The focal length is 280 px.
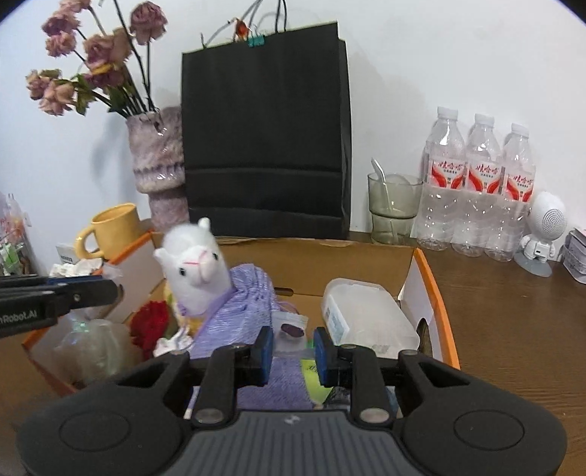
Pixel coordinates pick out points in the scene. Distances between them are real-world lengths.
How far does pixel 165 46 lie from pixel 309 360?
628 mm

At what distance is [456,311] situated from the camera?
0.918 feet

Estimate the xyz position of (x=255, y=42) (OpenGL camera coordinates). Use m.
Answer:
(-0.052, 0.276, -0.322)

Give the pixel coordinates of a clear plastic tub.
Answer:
[364,316]

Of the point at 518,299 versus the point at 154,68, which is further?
the point at 154,68

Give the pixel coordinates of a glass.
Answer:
[393,206]

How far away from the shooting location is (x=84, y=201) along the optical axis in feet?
2.423

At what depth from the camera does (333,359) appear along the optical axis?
0.094m

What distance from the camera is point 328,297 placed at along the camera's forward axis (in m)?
0.243

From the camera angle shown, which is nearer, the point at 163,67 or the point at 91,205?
the point at 163,67

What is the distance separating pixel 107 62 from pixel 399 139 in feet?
1.554

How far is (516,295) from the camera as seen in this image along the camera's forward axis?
0.293 meters

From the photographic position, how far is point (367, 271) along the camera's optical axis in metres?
0.292

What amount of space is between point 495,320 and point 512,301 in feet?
0.208

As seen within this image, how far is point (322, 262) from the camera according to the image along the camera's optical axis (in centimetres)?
30.0

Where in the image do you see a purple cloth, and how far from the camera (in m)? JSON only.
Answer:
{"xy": [247, 316], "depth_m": 0.205}

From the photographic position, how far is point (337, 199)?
0.365m

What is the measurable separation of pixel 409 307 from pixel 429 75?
1.158 feet

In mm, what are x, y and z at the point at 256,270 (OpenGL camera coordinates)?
(-32, -28, -246)
